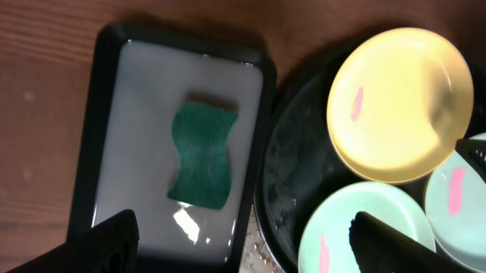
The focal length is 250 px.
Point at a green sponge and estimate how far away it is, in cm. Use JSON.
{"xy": [203, 121], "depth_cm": 26.8}
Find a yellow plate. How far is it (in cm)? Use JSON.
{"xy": [402, 94], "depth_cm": 31.4}
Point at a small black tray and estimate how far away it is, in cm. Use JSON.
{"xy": [304, 173], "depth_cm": 31.6}
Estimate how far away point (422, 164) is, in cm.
31.8
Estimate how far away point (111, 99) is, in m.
0.28
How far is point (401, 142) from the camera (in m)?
0.32
